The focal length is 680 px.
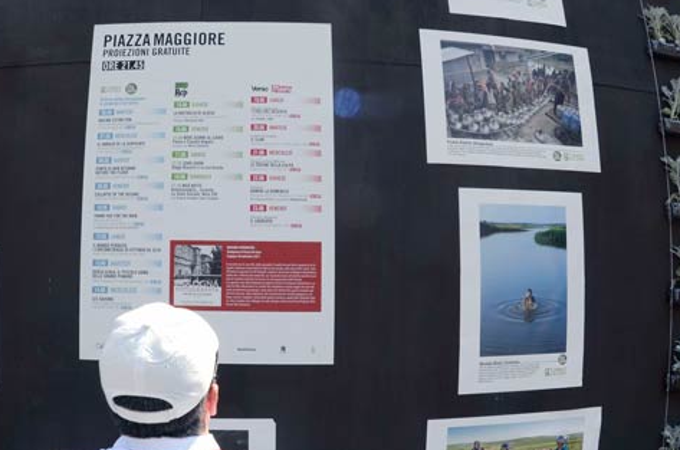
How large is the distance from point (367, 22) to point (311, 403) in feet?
8.99

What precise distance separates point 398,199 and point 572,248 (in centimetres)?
140

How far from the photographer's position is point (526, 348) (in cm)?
505

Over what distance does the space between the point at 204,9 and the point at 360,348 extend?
2642 millimetres

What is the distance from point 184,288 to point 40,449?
1.54 meters

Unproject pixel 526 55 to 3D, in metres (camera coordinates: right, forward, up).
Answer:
(1.38, 5.34, 1.27)

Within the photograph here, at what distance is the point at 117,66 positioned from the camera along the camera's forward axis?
15.4 ft

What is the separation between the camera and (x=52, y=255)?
452 cm

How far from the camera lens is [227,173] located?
460 centimetres

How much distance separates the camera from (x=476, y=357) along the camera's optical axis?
4924mm

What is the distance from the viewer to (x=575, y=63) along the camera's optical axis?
5497mm

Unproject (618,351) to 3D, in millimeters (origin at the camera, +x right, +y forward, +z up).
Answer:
(2078, 5385, -964)

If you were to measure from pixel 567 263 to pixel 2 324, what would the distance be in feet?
13.5

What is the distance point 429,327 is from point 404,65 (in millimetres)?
1878

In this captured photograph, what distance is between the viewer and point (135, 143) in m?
4.59

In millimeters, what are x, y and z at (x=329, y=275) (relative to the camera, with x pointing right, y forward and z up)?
(-85, 4663, -348)

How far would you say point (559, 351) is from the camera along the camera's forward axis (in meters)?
5.16

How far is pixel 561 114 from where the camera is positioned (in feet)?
17.5
